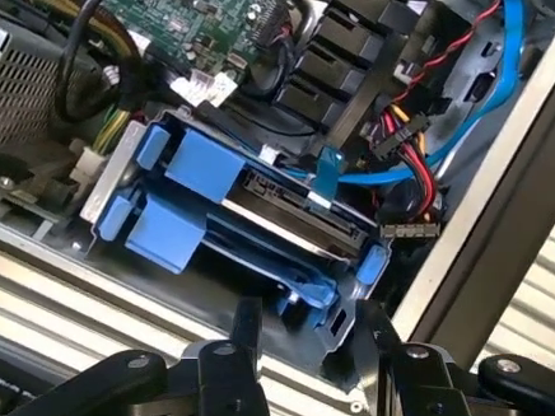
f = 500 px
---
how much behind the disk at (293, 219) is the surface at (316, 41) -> Roughly 4.8 centimetres.
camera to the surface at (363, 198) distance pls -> Roughly 27.0 centimetres.
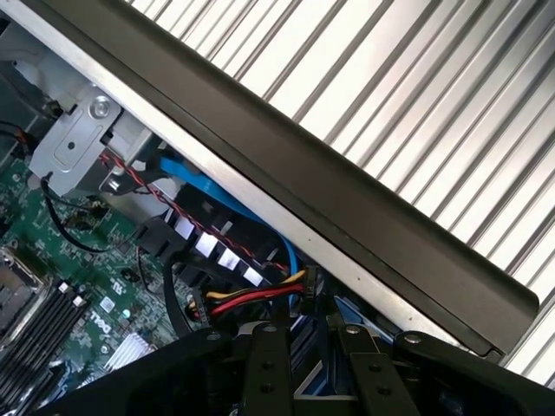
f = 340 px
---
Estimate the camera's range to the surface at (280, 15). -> Roughly 35.8 centimetres.
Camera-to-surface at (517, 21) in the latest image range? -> Roughly 31.8 centimetres.
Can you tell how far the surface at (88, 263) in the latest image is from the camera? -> Roughly 34.5 centimetres.
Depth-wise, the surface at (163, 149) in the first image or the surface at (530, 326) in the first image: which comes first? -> The surface at (163, 149) in the first image.
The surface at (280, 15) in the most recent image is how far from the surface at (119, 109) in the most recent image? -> Roughly 20.3 centimetres.
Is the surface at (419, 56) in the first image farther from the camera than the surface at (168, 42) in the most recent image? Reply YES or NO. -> YES.
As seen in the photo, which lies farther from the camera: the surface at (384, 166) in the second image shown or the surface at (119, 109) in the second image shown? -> The surface at (384, 166) in the second image shown.
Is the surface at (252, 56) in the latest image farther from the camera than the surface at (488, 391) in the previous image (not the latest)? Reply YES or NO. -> YES.
